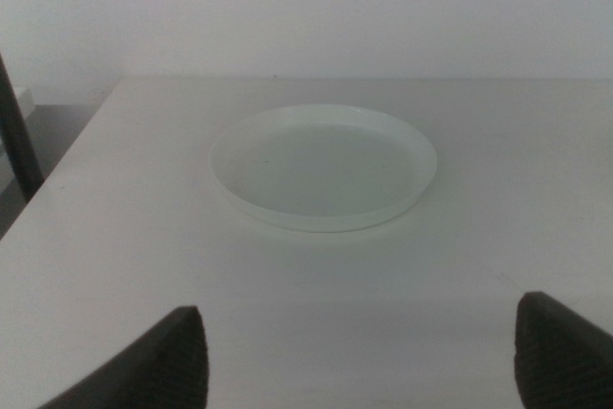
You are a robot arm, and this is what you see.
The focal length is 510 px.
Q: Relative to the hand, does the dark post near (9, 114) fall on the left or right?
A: left
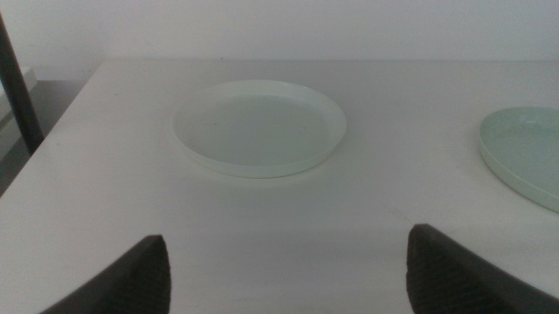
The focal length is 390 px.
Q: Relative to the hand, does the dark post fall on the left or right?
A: left
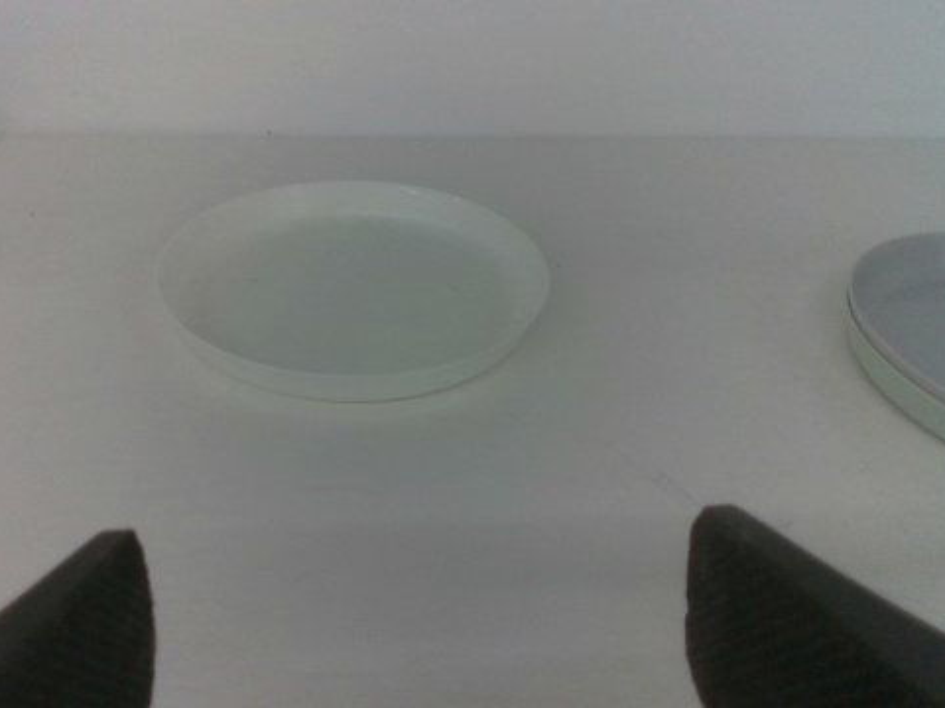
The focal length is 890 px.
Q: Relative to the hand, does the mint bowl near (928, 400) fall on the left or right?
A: right
